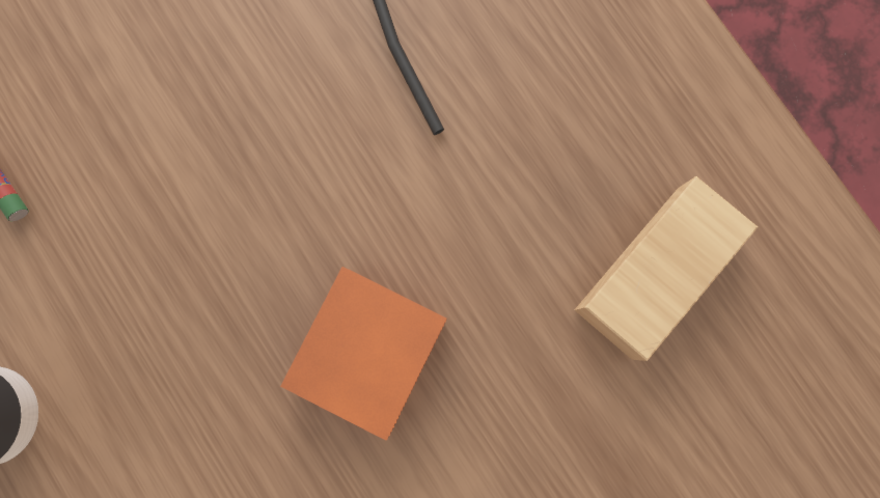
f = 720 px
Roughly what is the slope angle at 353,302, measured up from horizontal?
approximately 0 degrees
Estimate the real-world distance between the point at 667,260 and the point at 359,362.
approximately 15.0 cm
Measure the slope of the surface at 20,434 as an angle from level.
approximately 89 degrees
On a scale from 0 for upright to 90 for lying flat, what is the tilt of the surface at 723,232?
approximately 90 degrees
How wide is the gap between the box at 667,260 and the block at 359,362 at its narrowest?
approximately 6.4 cm
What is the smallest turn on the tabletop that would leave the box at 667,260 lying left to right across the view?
approximately 49 degrees
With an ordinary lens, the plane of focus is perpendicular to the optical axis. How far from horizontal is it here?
approximately 7 degrees
